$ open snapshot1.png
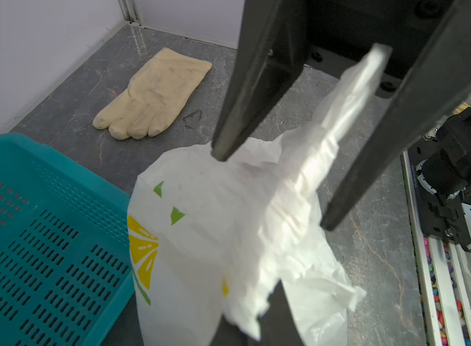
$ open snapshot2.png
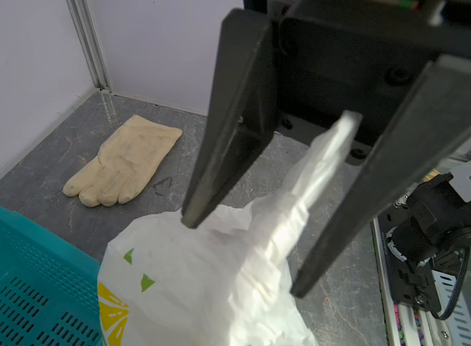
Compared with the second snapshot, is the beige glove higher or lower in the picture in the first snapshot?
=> higher
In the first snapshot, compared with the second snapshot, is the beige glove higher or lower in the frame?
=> higher
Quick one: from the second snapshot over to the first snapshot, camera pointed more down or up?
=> down
